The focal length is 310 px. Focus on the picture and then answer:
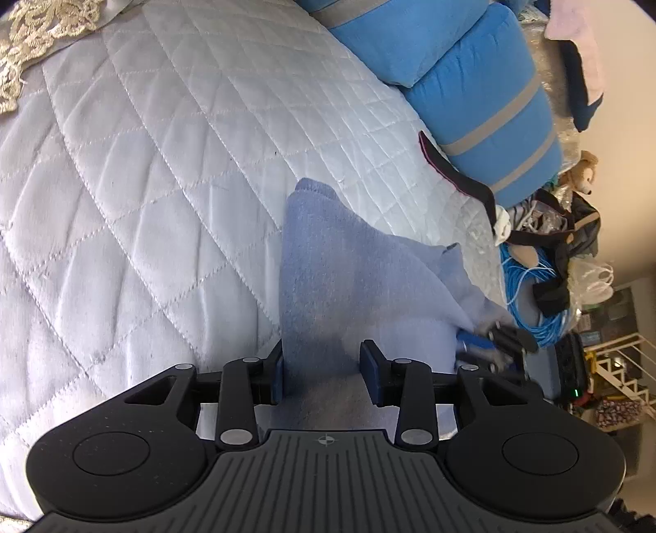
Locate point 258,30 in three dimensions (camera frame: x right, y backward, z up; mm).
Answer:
(-67, -226, 246)

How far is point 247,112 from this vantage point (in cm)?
18.9

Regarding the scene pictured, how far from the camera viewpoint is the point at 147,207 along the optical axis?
0.120m

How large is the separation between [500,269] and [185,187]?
34.17 inches

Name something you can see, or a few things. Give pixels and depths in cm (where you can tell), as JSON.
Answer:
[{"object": "white quilted bed", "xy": [164, 185], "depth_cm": 12.9}, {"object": "blue cable coil", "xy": [533, 295]}, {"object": "light blue fleece garment", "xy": [349, 279]}]

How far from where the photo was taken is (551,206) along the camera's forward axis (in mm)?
777

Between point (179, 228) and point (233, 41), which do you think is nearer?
point (179, 228)

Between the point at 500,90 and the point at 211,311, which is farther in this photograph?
the point at 500,90

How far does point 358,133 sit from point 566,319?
986mm

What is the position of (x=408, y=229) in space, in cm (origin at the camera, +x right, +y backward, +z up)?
(9.3, -33.0, 5.3)

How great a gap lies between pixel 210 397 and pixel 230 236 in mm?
87

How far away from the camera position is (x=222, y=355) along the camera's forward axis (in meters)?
0.132

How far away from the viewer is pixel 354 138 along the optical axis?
0.302 metres

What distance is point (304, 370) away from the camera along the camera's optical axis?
0.442 ft

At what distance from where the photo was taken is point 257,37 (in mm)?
222

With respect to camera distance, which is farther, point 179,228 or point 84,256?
point 179,228

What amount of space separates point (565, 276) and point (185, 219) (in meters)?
1.151

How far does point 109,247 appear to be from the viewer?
0.103m
